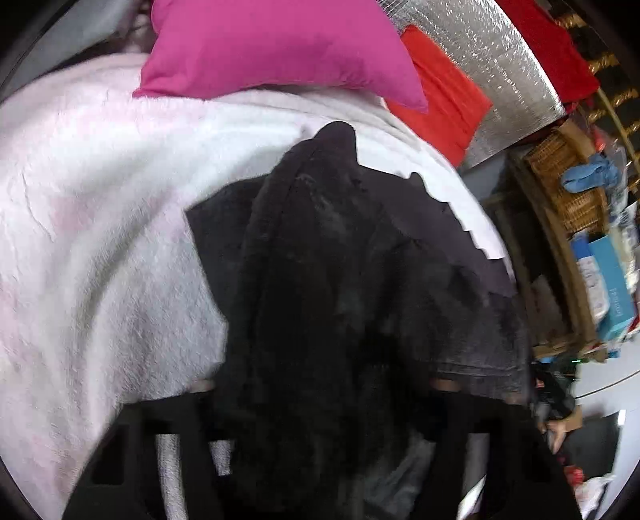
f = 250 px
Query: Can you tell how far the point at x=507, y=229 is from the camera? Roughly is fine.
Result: 87 centimetres
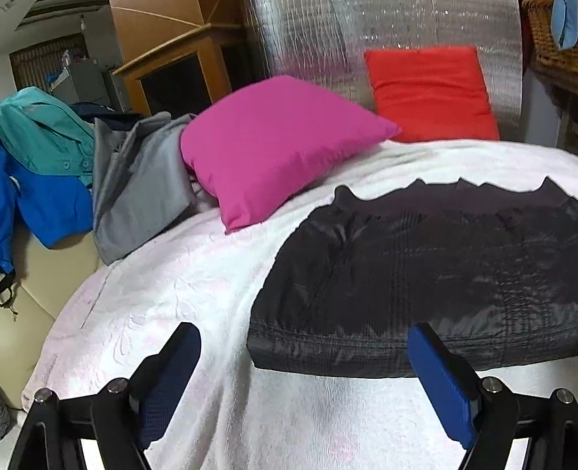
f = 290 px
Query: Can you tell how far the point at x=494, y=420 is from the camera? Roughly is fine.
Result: 5 centimetres
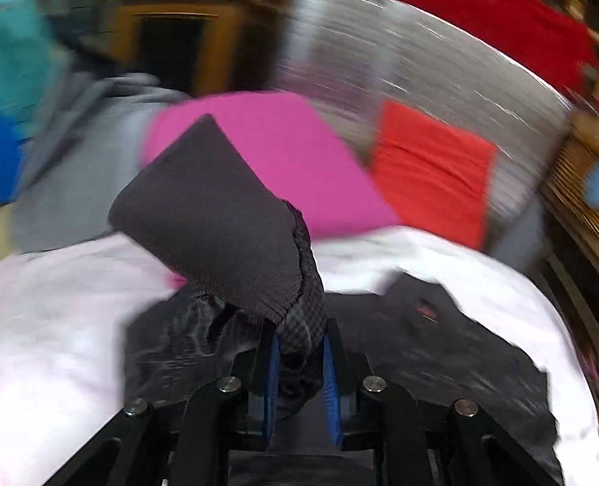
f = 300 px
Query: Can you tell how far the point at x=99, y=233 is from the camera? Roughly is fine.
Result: 42 centimetres
